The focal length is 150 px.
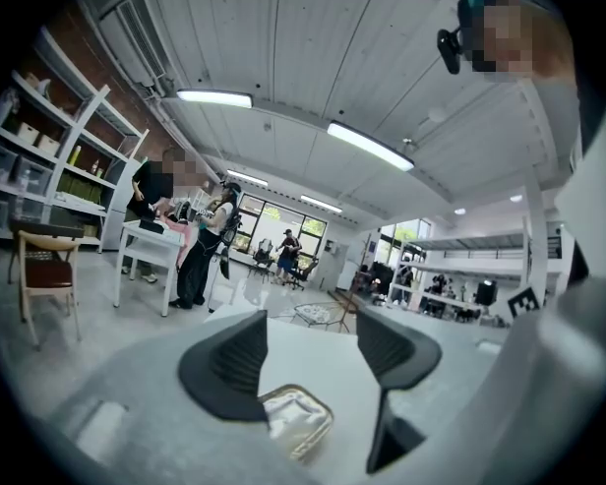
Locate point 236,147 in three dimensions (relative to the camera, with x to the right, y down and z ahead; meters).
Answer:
(-1.565, -2.211, 2.941)

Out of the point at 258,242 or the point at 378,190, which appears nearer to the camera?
the point at 378,190

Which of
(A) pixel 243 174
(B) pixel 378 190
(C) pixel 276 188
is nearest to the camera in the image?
(B) pixel 378 190

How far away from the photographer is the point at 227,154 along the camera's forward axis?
330.2 centimetres

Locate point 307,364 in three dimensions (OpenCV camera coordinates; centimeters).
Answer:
(1.0, 35.7, 36.5)

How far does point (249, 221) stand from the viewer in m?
4.405

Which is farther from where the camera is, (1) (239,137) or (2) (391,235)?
(2) (391,235)

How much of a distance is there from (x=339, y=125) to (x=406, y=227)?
4819mm

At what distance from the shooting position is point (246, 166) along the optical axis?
338.8 cm

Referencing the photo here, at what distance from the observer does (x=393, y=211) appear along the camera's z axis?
3.563 metres

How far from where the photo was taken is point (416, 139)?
1.418 metres

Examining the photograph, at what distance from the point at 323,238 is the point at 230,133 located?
3.665 meters

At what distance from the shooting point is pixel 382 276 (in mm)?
4672

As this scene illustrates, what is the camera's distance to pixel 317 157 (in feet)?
8.642

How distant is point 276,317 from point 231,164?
13.072ft

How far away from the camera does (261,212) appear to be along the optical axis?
444.6cm

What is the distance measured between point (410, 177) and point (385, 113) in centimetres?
126.2

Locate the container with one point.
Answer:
(294, 421)
